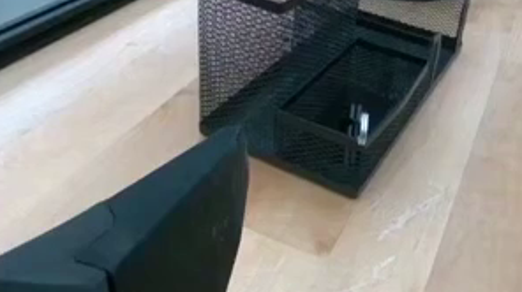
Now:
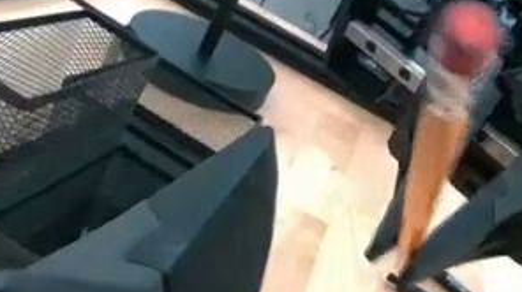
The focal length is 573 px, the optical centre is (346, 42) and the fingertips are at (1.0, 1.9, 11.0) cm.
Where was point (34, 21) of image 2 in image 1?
out of view
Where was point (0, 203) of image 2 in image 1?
[286, 96]
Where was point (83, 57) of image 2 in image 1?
out of view
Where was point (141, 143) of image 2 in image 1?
[374, 32]
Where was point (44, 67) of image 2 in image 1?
out of view
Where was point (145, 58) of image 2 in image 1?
out of view
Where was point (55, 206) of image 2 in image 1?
[327, 90]
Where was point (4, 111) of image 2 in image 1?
[267, 18]
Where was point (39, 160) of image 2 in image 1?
[300, 66]
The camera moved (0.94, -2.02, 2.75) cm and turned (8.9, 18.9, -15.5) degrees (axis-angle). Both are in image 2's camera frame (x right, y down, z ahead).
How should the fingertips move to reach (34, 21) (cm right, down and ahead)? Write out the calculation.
Same point in image 1: out of view, so can't triangulate
Depth by eye ~ 28.8 cm
Right of the camera = (x - centre x) * depth / focal length = (34 - 346) * 28.8 / 573 = -15.7 cm
Down from the camera = (y - centre y) * depth / focal length = (21 - 42) * 28.8 / 573 = -1.1 cm
From the fingertips = (right, down, depth) - fingertips = (-15.7, -1.1, 28.8) - (1.0, 1.9, 11.0) = (-16.7, -3.0, 17.8) cm
Between the fingers? no
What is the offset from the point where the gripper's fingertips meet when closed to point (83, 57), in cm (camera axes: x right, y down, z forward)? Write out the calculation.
Same point in image 1: out of view, so can't triangulate
Depth by eye ~ 32.0 cm
Right of the camera = (x - centre x) * depth / focal length = (83 - 346) * 32.0 / 573 = -14.7 cm
Down from the camera = (y - centre y) * depth / focal length = (57 - 42) * 32.0 / 573 = 0.8 cm
From the fingertips = (right, down, depth) - fingertips = (-14.7, 0.8, 32.0) - (1.0, 1.9, 11.0) = (-15.7, -1.1, 21.0) cm
Between the fingers? no
